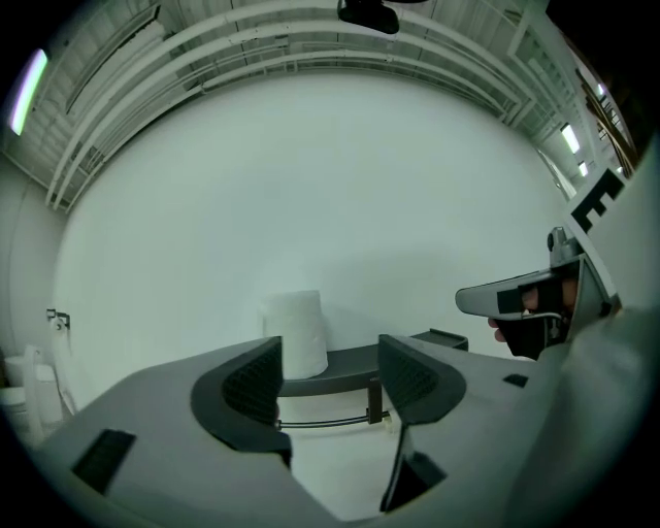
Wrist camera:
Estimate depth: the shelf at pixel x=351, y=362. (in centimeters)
Roughly 19.3 cm.
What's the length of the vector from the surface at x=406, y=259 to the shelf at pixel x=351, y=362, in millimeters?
Roughly 210 mm.
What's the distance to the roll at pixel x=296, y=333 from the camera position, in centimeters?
Roughly 16.5 cm.
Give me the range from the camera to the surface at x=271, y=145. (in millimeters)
Roughly 377 mm.
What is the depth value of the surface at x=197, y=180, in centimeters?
Roughly 34.6 cm.
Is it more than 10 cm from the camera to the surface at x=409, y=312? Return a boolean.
True
